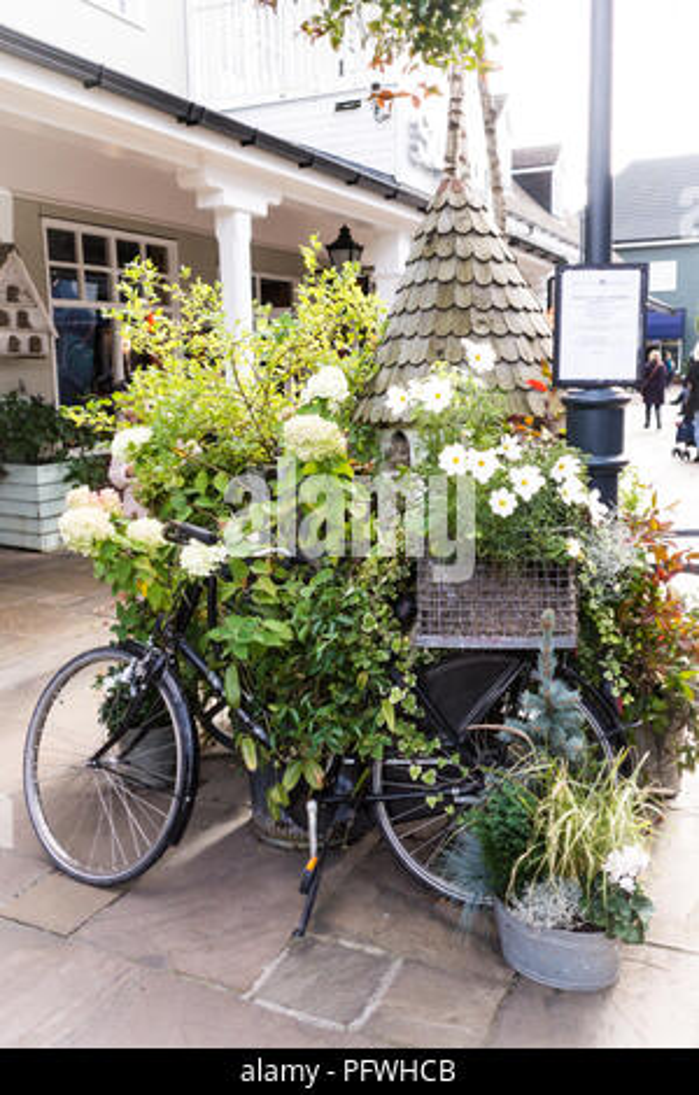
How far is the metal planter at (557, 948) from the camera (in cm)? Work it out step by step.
Endpoints: (496, 930), (620, 968)
Actual size ≈ 32.5 cm
Size in the image = √((620 - 496)² + (968 - 930)²) = 130 px
Focal length ≈ 900 px
Distance = focal length × actual size / size in the image = 900 × 32.5 / 130 = 225.0 cm
